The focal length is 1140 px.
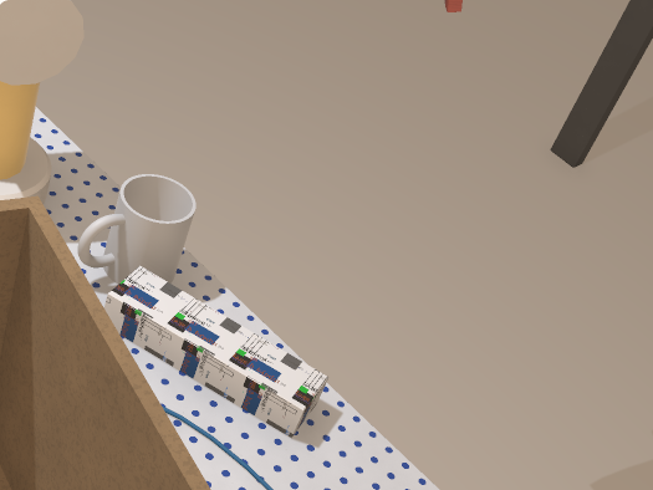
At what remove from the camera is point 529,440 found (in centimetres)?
218.3

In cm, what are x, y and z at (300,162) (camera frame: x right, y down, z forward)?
(-6.0, -19.2, 265.2)

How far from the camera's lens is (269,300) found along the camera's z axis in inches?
88.90

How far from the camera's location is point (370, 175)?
2.700 metres

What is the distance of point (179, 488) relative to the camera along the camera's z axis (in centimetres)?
59.6

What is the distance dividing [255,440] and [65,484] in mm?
219

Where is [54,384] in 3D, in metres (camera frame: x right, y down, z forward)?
(-0.170, 0.087, 0.717)

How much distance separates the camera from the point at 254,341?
0.950m

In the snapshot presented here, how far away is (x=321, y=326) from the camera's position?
2.247 m

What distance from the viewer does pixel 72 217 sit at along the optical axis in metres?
1.052

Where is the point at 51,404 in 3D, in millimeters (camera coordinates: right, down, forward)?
(-173, 101, 726)

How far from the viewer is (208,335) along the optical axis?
0.939 m

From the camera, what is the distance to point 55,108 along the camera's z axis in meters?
2.515
